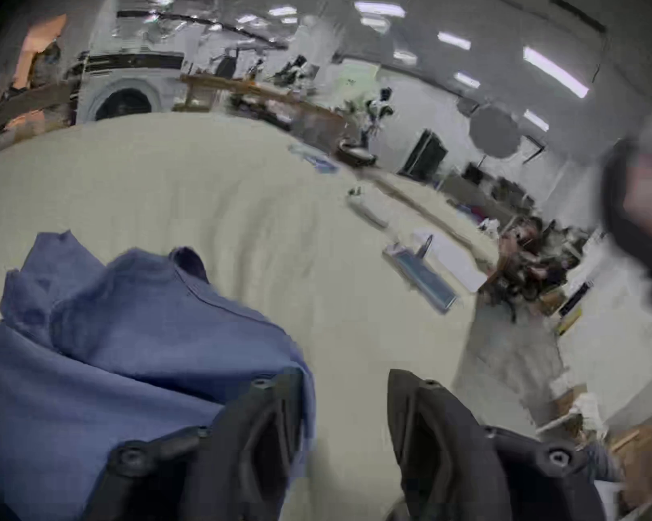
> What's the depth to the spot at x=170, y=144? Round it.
44 centimeters
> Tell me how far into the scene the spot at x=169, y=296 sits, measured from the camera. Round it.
15 centimeters
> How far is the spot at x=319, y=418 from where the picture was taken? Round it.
16 centimeters
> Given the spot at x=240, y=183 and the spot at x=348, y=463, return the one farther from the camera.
the spot at x=240, y=183
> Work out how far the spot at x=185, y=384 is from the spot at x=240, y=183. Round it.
37 centimeters
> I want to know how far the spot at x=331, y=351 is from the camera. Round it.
21 centimeters
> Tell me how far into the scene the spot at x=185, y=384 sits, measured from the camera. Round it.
12 centimeters
